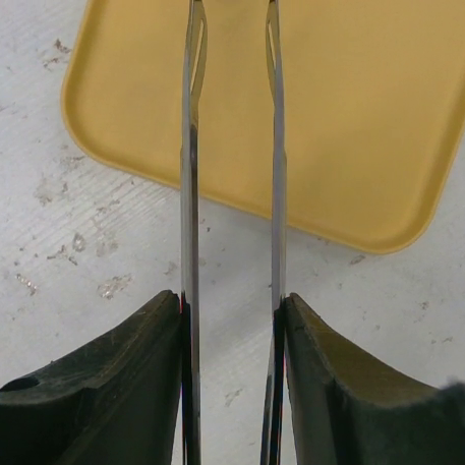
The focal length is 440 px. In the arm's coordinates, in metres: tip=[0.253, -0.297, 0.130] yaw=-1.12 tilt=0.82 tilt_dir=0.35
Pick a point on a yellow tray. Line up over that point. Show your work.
Yellow tray: pixel (384, 58)
Spot straight below the gripper: (217, 263)
Error right in the picture ≈ 0.097 m
Error up in the picture ≈ 0.123 m
Picture right, in the arm's axes = (cos(yaw), sin(yaw)) = (cos(-1.12), sin(-1.12)) = (0.436, -0.900)
Picture up, in the arm's axes = (-sin(yaw), cos(yaw)) = (0.900, 0.436)
Move = error right * picture right + error up * picture up = 0.097 * (0.436, -0.900) + 0.123 * (0.900, 0.436) = (0.153, -0.034) m
Target = tip + move = (0.253, -0.297) + (0.153, -0.034) = (0.406, -0.331) m
Length of the move = sqrt(0.153^2 + (-0.034)^2) = 0.157 m
Already lined up (within 0.02 m)? 0.157 >= 0.02, so no
